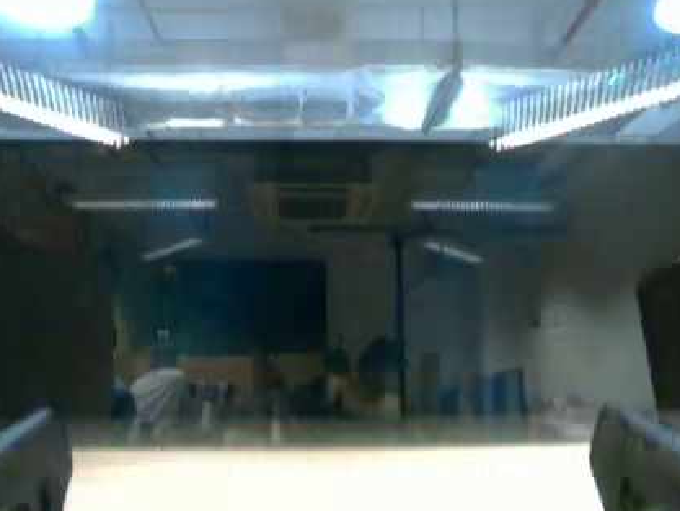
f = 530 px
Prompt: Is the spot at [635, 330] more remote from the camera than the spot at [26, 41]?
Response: yes

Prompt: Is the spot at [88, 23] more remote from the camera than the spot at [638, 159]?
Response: no

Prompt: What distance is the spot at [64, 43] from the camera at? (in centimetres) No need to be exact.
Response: 64

